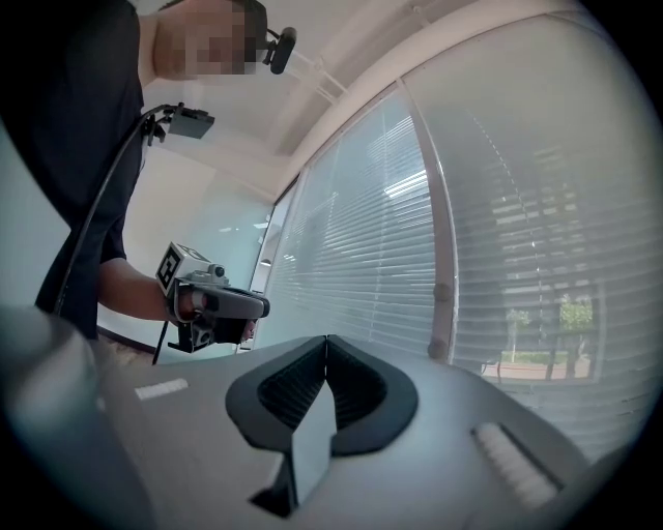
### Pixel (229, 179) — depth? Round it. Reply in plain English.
Maybe 5 ft.

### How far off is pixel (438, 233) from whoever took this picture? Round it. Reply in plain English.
Maybe 1 ft.

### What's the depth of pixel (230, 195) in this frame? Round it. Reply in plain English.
5 ft or so.

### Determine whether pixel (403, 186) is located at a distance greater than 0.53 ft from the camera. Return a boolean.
True

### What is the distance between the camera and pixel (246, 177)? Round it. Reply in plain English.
The camera is 6 ft from pixel (246, 177).

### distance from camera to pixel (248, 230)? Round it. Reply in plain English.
About 5 ft.

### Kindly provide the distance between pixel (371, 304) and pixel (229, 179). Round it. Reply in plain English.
About 6 ft, straight-line.

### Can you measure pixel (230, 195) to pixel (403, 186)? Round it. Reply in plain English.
They're about 6 ft apart.

